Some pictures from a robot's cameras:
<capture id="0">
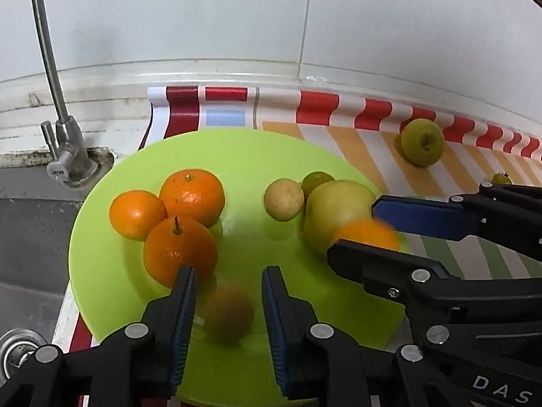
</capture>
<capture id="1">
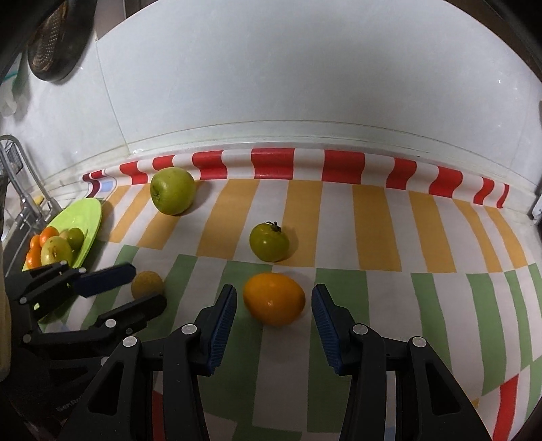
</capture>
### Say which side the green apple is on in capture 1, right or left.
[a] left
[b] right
a

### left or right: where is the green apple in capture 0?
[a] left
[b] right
b

